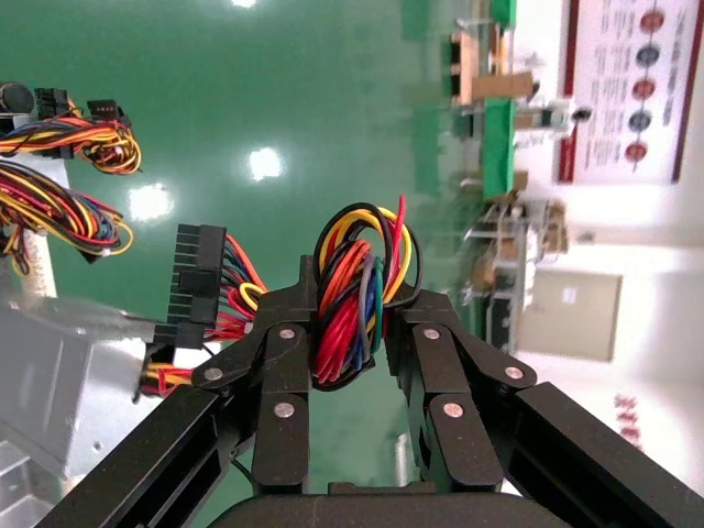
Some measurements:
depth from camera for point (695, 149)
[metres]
9.64m or so.
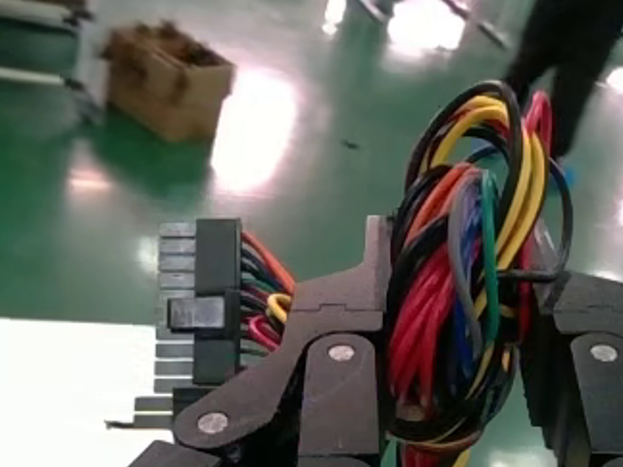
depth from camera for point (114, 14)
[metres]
3.86m or so.
